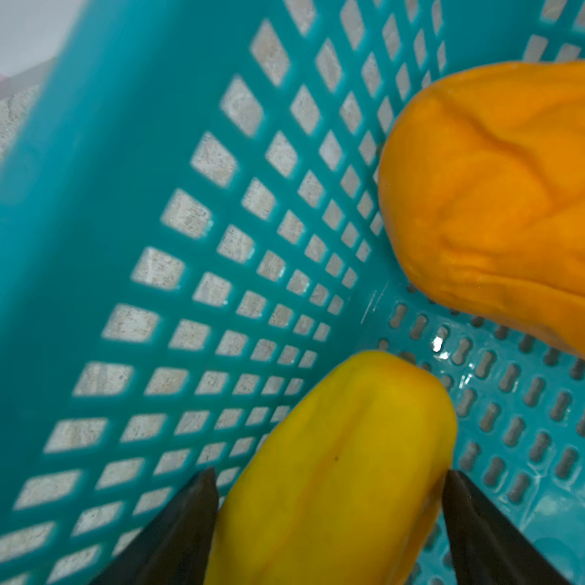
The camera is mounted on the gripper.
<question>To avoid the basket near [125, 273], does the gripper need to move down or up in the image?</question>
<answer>Down</answer>
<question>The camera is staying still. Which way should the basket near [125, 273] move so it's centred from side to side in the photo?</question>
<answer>Right</answer>
